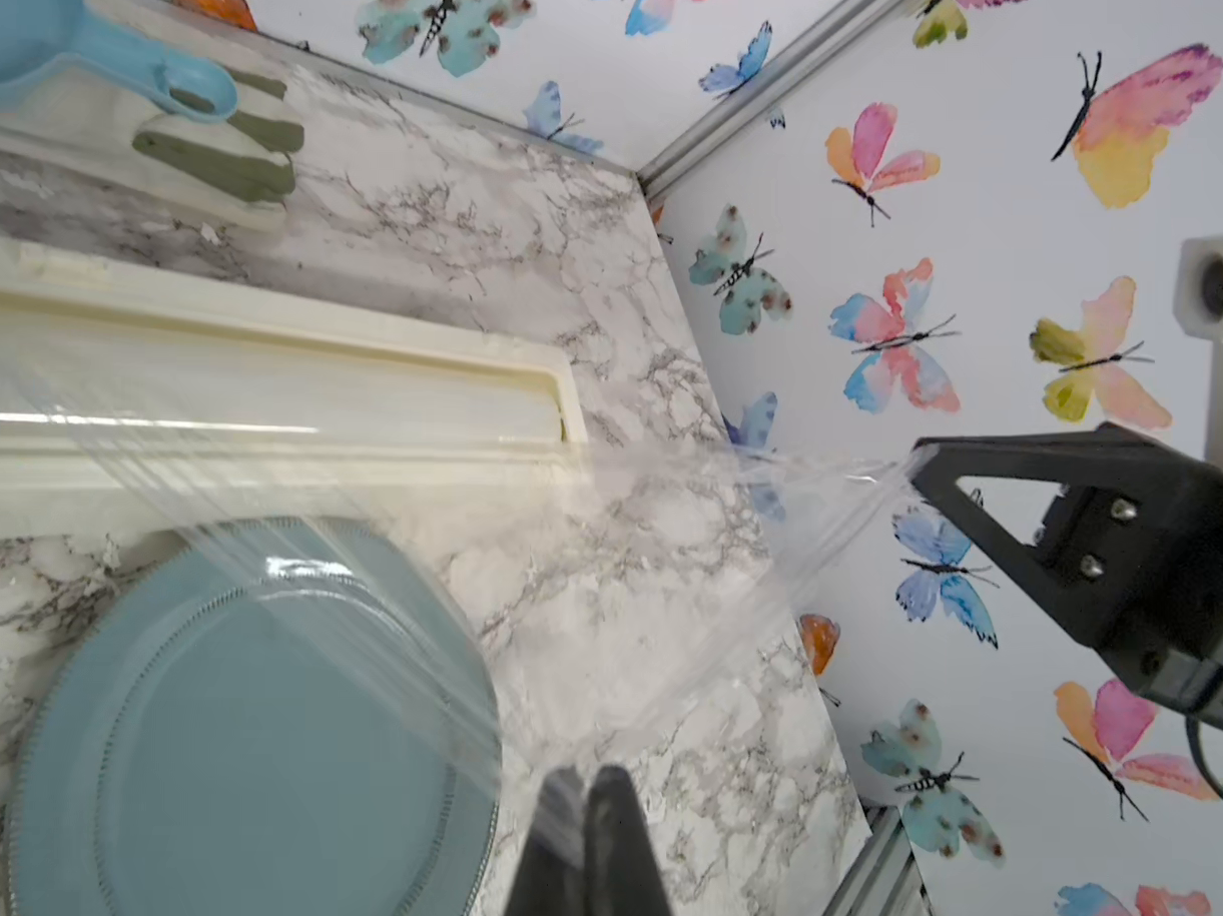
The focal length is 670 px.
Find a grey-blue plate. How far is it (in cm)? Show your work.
Position in the image: (251, 841)
Opposite edges: (21, 760), (449, 760)
Size in pixels = 449 - 21 = 428 px
Physical size ≈ 19.9 cm
Depth = focal length × physical size / size in pixels = 670 × 19.9 / 428 = 31.2 cm
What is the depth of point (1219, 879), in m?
0.568
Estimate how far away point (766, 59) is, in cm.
75.1
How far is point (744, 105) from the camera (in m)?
0.782
